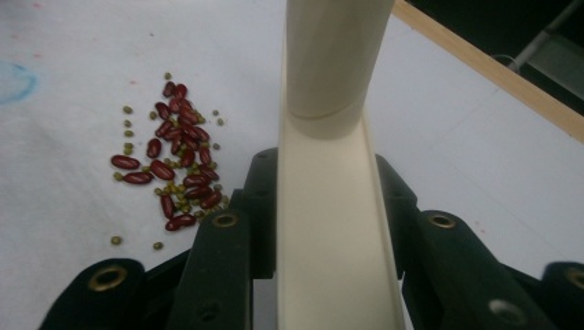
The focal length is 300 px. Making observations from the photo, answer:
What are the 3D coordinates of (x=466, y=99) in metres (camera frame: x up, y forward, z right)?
(0.065, 0.296, 0.174)

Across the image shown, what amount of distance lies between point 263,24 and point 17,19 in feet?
0.666

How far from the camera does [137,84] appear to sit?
22.4 centimetres

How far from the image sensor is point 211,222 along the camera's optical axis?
72 millimetres

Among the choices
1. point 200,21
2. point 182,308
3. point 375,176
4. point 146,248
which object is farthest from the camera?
point 200,21

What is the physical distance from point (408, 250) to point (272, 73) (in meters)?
0.217

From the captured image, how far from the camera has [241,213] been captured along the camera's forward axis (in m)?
0.075

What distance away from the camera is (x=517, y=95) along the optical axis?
0.352 metres

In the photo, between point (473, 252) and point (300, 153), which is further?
point (300, 153)

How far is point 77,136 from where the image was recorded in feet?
0.618

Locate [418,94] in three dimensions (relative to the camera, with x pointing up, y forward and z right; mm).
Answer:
(68, 286, 121)

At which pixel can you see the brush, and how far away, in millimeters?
(331, 138), 94 millimeters

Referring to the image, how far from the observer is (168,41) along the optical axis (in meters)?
0.259

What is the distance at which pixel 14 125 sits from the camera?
18.5 cm

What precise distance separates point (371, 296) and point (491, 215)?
0.658 feet

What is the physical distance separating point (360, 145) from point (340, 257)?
0.037 metres

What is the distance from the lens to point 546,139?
28.5cm

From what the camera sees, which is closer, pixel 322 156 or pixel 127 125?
pixel 322 156
